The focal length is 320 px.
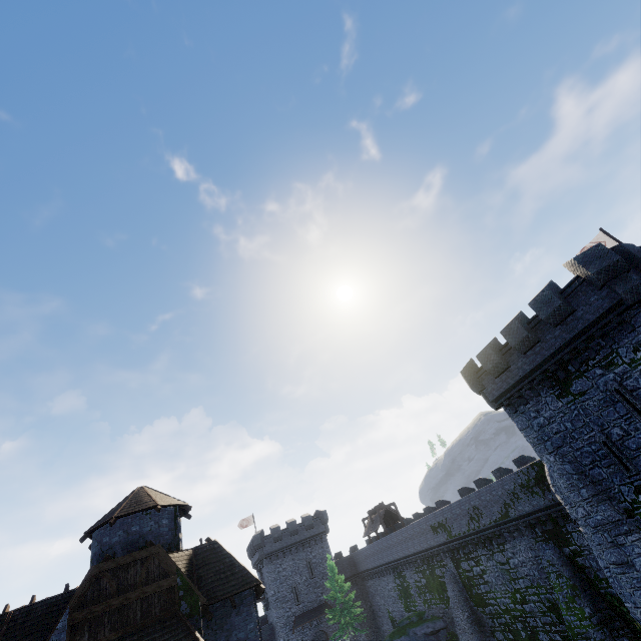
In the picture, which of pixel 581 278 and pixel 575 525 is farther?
pixel 575 525

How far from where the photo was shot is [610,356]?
620 inches

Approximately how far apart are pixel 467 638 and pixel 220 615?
79.1 feet

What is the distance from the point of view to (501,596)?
86.8ft

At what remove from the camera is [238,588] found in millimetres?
18469

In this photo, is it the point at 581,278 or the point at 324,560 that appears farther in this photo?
the point at 324,560

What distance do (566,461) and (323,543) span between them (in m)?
42.8

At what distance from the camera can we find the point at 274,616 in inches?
1670

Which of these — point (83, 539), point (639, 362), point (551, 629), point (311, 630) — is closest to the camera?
point (639, 362)

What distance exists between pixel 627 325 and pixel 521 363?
5.49m

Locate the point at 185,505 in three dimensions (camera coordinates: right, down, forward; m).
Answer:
(-9.38, 12.87, 22.33)

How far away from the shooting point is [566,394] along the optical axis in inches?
698

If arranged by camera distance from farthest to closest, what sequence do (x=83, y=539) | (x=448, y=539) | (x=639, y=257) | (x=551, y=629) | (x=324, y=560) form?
(x=324, y=560), (x=448, y=539), (x=551, y=629), (x=83, y=539), (x=639, y=257)

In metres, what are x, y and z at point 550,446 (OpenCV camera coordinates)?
(13.45, 7.35, 18.75)

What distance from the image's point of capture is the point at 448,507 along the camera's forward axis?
30.4 meters

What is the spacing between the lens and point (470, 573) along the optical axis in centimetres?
2931

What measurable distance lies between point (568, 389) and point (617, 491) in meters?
5.15

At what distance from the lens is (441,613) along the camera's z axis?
33406 mm

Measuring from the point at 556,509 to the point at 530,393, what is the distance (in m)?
8.85

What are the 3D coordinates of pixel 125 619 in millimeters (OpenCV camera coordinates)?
(-9027, 13854, 14852)

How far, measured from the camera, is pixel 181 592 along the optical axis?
15.9 m

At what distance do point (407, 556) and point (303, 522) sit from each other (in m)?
18.1

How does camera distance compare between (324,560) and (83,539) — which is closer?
(83,539)
